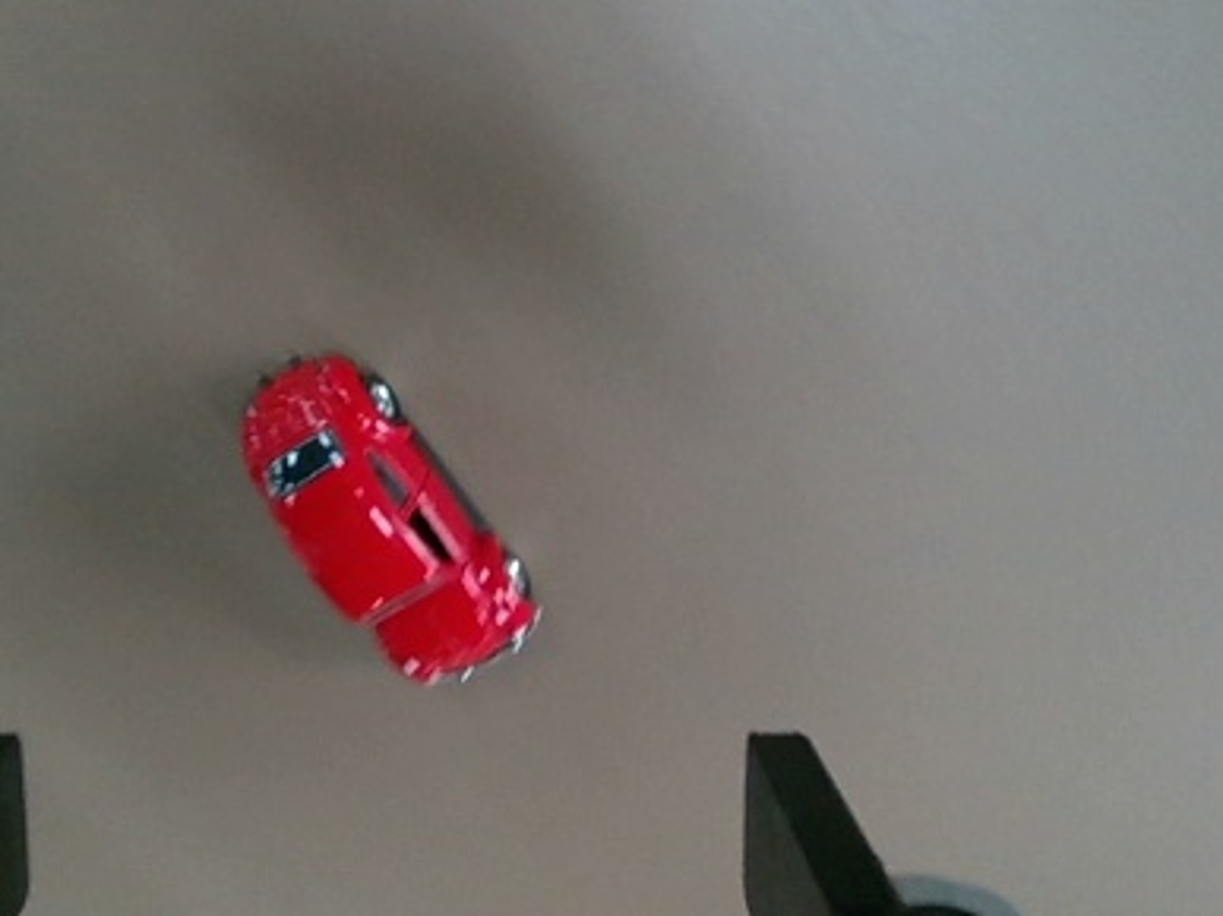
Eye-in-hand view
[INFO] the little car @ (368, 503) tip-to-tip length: 9.8 cm
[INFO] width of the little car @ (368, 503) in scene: 4.4 cm
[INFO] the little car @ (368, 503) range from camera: 32.0 cm
